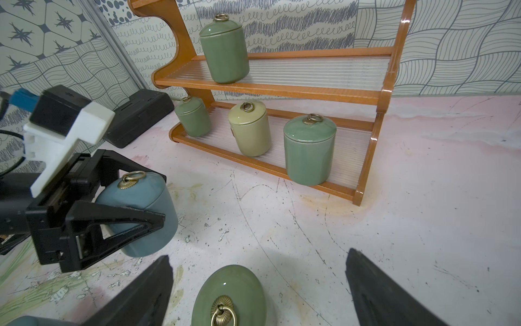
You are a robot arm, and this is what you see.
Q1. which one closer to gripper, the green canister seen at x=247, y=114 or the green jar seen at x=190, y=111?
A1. green canister

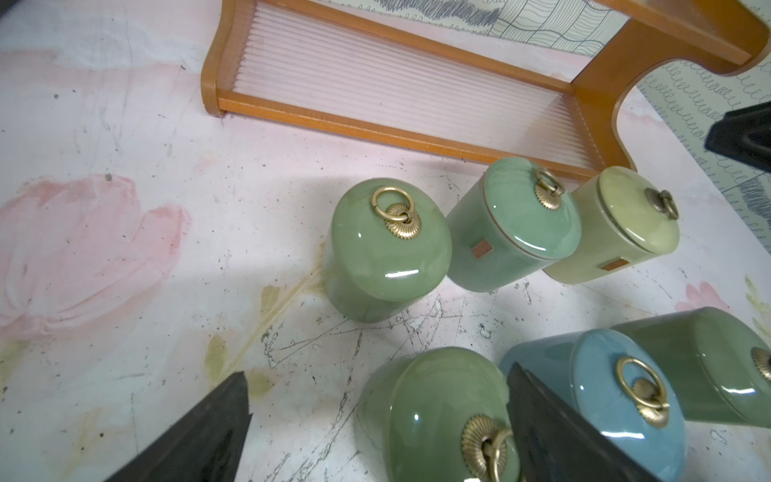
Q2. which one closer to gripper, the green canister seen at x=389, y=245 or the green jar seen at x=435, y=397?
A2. green jar

